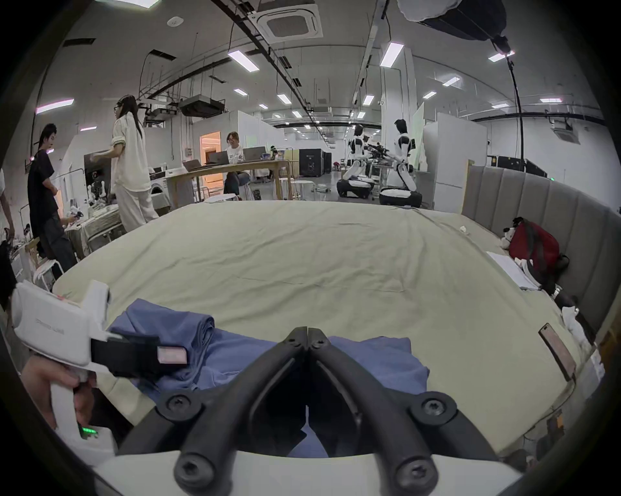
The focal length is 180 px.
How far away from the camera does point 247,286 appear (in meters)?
0.351

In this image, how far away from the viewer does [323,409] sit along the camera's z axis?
0.215ft

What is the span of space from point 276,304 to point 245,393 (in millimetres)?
261

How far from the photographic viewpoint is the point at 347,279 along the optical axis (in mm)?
375

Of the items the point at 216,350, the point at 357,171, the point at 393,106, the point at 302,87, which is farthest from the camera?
the point at 302,87

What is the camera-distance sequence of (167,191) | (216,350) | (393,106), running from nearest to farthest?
(216,350), (167,191), (393,106)

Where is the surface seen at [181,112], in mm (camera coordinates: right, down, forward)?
(-4900, -5153, 4543)

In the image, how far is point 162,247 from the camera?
1.683ft

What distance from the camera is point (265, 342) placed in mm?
224

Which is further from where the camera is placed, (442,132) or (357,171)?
(357,171)

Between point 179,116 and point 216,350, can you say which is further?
point 179,116

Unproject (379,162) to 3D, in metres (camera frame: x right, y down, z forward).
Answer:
(1.392, -1.739, 3.295)

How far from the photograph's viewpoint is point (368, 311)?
289 millimetres

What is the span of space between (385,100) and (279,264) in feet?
20.792

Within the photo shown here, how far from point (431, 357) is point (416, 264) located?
0.889 ft

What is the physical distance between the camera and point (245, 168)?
177.9cm

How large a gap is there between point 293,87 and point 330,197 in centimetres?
507.5

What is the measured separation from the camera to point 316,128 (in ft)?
22.357

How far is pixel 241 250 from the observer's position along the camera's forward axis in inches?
19.34

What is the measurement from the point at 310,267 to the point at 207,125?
803.8 cm

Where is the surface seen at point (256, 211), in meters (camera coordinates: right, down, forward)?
(-0.273, -0.186, 0.888)

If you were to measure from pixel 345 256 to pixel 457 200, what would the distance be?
3196mm

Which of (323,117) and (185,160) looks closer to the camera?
(185,160)
